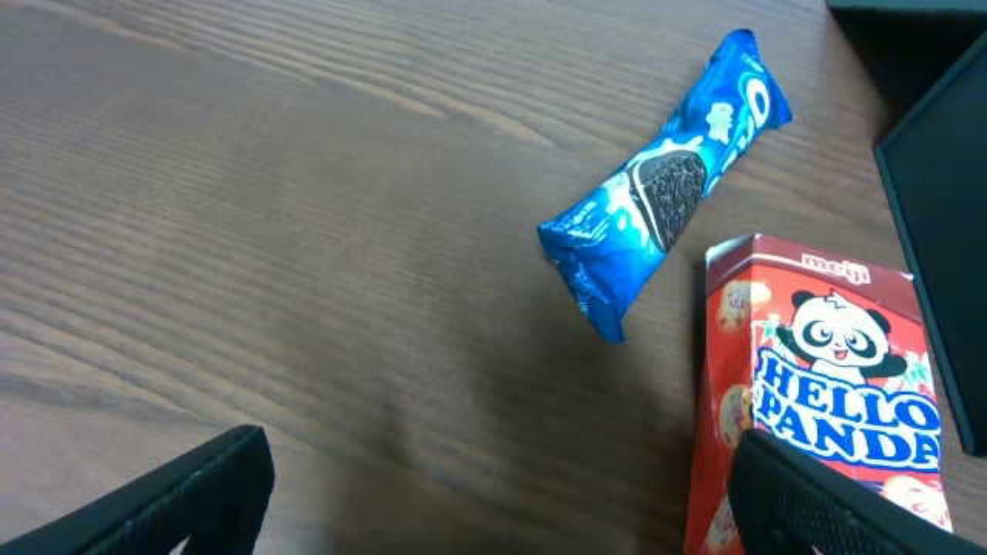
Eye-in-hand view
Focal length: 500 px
Turning the image 90 degrees clockwise, in which half would the Hello Panda box at (818,375) land, bottom or top?
Answer: Bottom
Going to the blue packet at (608,239) and then back again, does the gripper move rightward first, in the camera's view?
Answer: Yes
